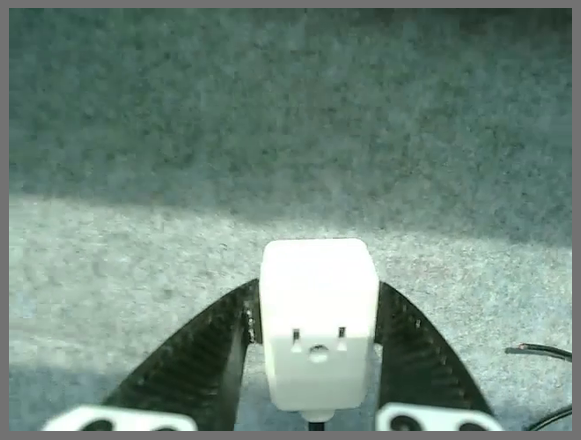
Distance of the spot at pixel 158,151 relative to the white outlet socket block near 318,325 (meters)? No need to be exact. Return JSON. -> {"answer_m": 0.15}
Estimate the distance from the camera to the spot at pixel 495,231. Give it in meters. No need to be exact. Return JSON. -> {"answer_m": 0.24}
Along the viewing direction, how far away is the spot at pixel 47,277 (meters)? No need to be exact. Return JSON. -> {"answer_m": 0.21}
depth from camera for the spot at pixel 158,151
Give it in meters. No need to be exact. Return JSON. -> {"answer_m": 0.21}
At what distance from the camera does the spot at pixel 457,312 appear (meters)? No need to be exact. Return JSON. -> {"answer_m": 0.24}
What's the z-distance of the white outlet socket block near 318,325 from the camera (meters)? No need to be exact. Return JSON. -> {"answer_m": 0.11}
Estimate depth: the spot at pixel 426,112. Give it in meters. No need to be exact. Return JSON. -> {"answer_m": 0.23}
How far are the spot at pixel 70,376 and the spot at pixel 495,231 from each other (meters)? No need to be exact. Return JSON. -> {"answer_m": 0.25}
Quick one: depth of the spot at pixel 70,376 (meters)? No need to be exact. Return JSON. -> {"answer_m": 0.22}
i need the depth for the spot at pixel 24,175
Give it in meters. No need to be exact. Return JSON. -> {"answer_m": 0.21}
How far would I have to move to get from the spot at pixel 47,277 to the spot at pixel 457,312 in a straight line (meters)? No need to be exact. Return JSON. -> {"answer_m": 0.23}
